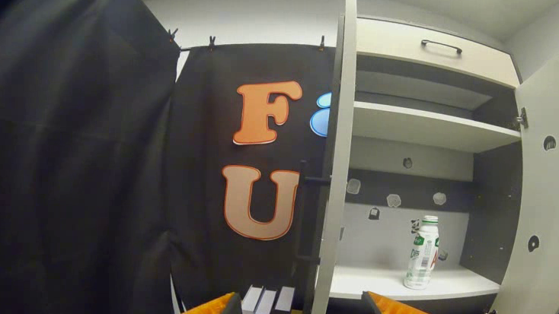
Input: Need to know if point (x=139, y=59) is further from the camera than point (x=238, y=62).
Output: No
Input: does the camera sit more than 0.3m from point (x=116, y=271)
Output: Yes
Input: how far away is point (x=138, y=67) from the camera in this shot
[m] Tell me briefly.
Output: Measured from the camera, point (x=138, y=67) is 0.768m away.
